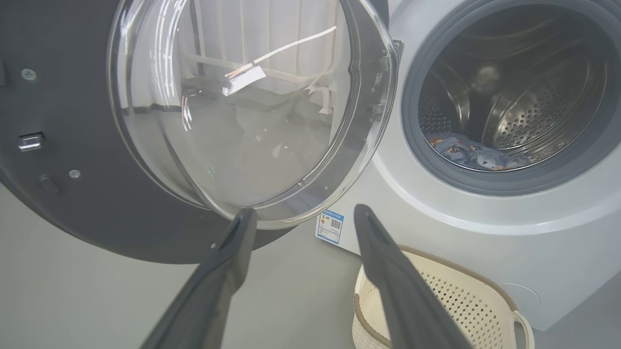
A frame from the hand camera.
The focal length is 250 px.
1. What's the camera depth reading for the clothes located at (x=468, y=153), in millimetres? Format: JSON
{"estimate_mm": 558}
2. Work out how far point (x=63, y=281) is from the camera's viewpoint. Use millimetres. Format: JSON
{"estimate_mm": 550}
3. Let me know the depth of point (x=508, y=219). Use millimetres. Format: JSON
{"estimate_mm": 452}
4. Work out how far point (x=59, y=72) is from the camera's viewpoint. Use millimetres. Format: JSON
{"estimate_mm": 125}
